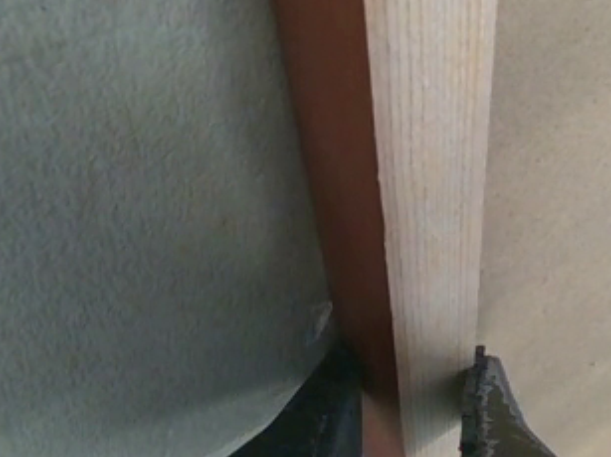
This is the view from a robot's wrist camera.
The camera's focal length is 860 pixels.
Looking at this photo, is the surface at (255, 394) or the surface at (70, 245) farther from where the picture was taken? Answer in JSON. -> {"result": "surface at (255, 394)"}
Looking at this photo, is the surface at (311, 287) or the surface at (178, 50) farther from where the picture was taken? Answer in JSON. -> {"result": "surface at (311, 287)"}
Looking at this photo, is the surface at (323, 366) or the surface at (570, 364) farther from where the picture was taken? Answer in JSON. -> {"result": "surface at (570, 364)"}
